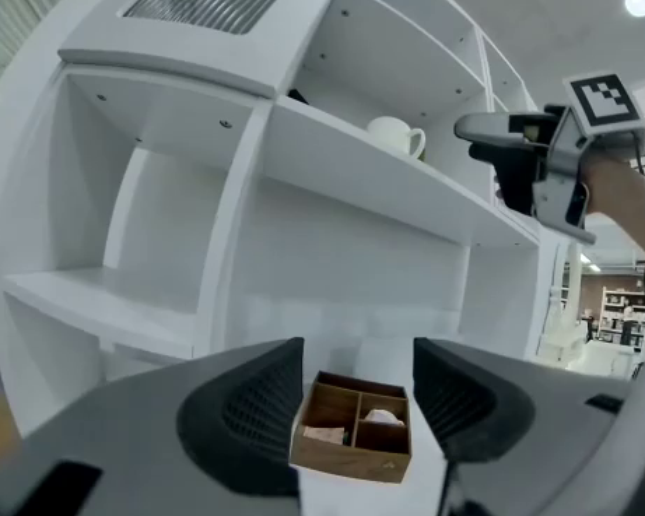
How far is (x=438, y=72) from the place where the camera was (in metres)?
0.322

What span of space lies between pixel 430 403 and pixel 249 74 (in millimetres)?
282

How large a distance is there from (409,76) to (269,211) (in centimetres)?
46.0

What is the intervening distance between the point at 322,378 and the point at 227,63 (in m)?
0.544

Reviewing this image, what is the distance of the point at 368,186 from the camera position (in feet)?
1.151

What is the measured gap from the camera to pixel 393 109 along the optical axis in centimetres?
49.0

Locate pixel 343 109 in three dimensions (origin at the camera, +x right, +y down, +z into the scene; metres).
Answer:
(0.043, -0.370, 0.453)

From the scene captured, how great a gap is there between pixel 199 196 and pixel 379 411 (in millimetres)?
555

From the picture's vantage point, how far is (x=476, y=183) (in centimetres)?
33.9

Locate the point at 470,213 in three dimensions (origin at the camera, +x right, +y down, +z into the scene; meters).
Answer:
(0.287, -0.085, 0.343)

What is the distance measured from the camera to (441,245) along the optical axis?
23.91 inches

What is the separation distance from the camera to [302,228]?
0.490m

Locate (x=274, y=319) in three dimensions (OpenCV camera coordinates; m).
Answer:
(-0.111, 0.142, 0.486)

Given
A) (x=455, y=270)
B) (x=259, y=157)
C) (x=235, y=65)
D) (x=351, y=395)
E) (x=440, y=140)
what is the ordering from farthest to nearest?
1. (x=455, y=270)
2. (x=440, y=140)
3. (x=351, y=395)
4. (x=259, y=157)
5. (x=235, y=65)

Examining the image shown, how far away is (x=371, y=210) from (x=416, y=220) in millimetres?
119

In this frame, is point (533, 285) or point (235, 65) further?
point (533, 285)

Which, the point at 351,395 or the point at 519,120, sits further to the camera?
the point at 351,395

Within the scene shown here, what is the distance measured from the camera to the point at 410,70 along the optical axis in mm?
346

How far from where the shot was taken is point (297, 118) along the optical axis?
203 mm

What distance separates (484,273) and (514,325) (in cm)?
18.7

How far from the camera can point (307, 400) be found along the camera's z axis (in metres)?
0.361

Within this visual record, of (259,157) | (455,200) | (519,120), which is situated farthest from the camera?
(455,200)

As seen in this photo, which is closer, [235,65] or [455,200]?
[235,65]
